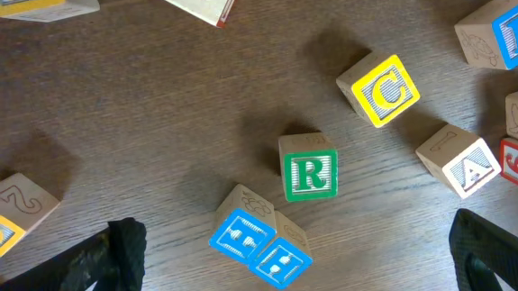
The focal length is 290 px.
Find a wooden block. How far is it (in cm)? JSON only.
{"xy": [455, 155], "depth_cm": 17.4}
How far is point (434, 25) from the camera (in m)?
0.181
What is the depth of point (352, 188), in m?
0.207
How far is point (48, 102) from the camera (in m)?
0.171
